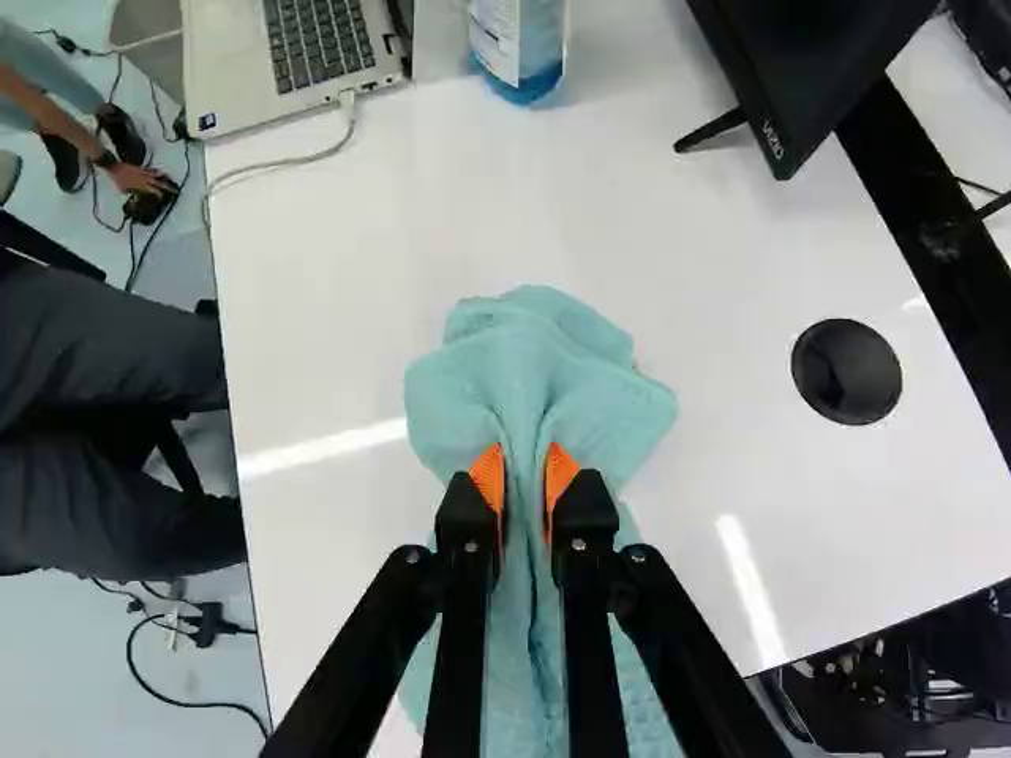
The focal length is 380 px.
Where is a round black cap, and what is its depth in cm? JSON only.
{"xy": [847, 371], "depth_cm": 30.1}
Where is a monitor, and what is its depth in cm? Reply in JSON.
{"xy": [806, 62], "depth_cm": 24.4}
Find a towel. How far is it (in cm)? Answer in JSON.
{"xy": [544, 371], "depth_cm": 18.6}
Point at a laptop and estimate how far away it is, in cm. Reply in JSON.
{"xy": [300, 56], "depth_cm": 37.1}
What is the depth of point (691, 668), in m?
0.09
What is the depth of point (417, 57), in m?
0.35
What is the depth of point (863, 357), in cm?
30.3
